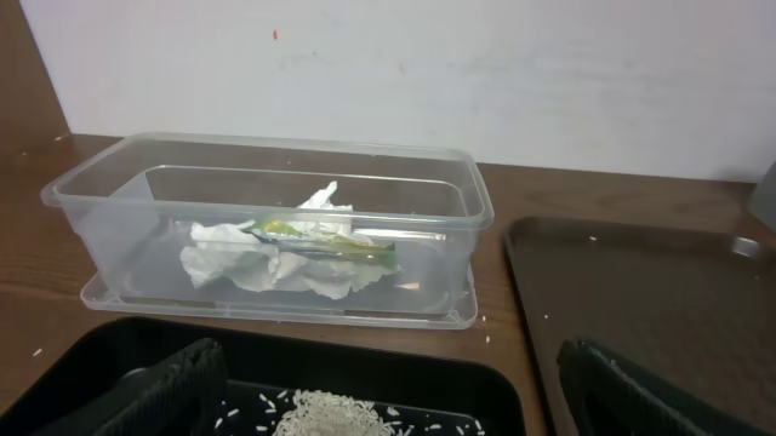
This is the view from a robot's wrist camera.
Q1. If you want to line up with the black tray at x=445, y=393, is it a left or a right move?
A1. Right

Q2. Can you tell how far the black tray at x=445, y=393 is from the camera?
A2. 25.0 centimeters

Q3. which way in the cam pic up or down so the jaws face the black tray at x=445, y=393
A3. Down

